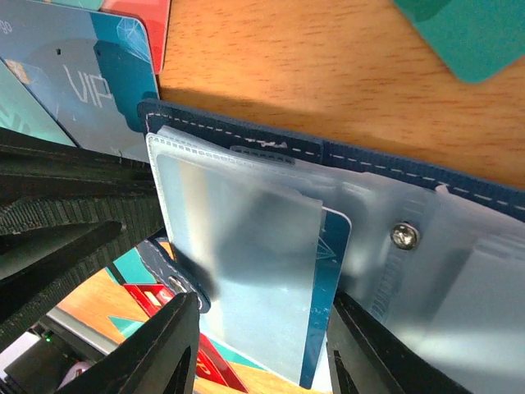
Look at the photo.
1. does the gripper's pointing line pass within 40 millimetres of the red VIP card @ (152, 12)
no
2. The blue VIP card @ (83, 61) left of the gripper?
yes
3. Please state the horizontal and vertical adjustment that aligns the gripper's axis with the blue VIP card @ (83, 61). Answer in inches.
left by 2.2 inches; up by 2.6 inches
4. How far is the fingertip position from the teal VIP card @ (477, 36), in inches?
3.2 inches
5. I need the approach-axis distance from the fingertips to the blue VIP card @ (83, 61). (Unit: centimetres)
3.6 centimetres
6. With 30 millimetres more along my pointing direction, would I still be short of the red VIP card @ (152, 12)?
no
